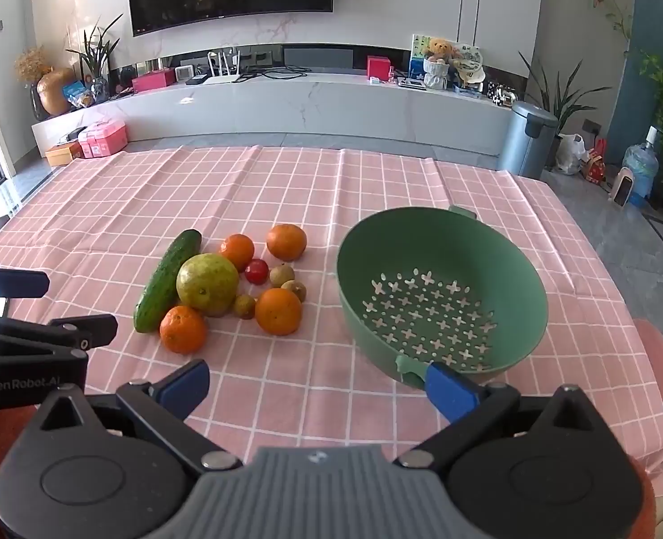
### Please report the distance between the lens and point (584, 202).
~1.448 meters

### Please report the distance between the lens and point (606, 321).
~0.335 meters

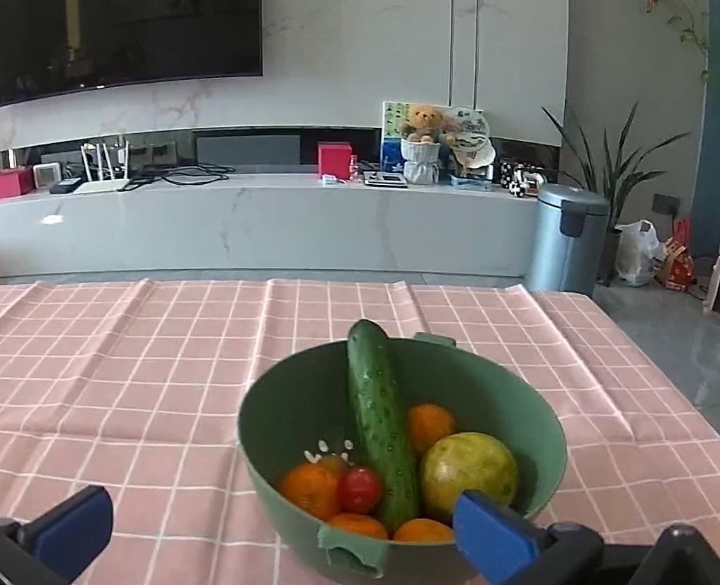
### Please report the distance between the lens and point (303, 406).
~0.361 meters

### Please report the distance between the lens and point (305, 17).
~1.774 meters

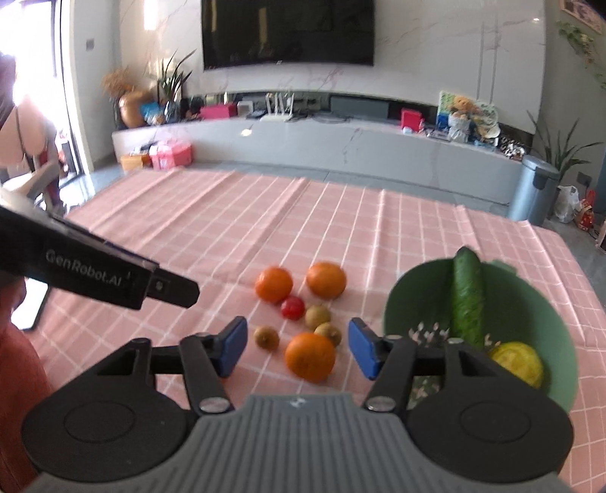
### Please report the distance between the lens and point (327, 328).
~0.262 meters

### Please report the distance between the lens and point (393, 77).
~1.464 meters

